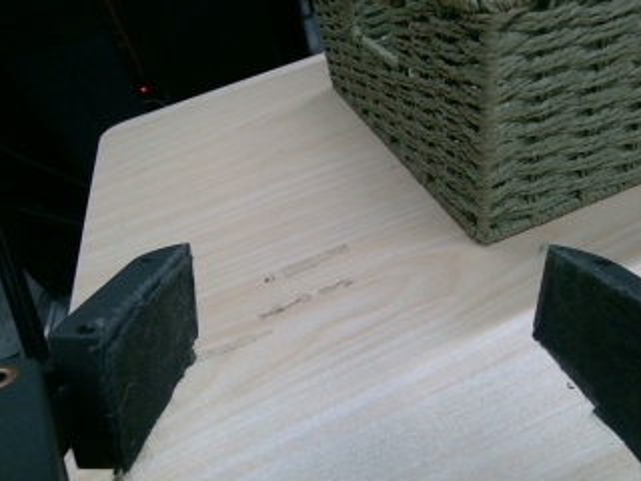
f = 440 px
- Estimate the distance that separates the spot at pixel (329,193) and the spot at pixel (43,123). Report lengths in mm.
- Approximately 1269 millimetres.
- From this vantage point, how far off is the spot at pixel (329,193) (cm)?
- 29.6 centimetres, roughly.
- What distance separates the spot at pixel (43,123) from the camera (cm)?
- It's 124.0 centimetres away.
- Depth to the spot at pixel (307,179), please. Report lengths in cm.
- Somewhere near 31.4 centimetres.
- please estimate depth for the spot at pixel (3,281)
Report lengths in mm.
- 1124 millimetres.
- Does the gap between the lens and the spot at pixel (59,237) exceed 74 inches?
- No
